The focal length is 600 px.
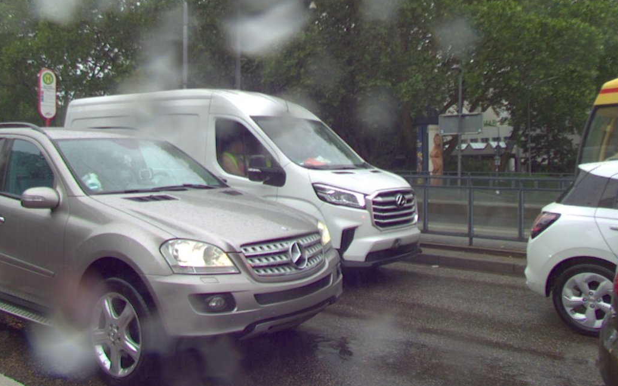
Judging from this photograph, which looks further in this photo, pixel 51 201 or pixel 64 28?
pixel 64 28

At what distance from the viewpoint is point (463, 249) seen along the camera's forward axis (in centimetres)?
894

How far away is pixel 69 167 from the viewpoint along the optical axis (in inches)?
172

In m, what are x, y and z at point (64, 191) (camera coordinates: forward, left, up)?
(4.16, 1.76, 0.01)

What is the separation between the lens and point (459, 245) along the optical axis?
9144mm

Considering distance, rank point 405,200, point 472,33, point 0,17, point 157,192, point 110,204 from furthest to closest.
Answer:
point 0,17, point 472,33, point 405,200, point 157,192, point 110,204

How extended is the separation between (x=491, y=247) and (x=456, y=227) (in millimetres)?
2184

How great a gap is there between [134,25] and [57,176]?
44668mm

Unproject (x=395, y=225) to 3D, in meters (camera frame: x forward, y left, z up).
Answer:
(7.06, -0.99, -0.36)

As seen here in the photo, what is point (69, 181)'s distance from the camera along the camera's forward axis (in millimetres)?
4189

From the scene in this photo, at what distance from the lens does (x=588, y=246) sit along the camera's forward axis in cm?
518

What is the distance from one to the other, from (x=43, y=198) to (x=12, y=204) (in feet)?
2.02

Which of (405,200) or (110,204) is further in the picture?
(405,200)

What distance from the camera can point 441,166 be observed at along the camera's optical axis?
34.9m

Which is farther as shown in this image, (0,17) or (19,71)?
(19,71)

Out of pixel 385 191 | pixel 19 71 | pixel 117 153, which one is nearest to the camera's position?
pixel 117 153

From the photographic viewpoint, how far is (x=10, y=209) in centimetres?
437

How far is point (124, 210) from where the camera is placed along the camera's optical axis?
381cm

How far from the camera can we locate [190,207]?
4.08 m

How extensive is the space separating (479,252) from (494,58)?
2511 centimetres

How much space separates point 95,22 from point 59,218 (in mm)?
41943

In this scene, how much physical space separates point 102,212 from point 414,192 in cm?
449

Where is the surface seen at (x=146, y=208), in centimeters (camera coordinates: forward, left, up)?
(391, 109, -10)
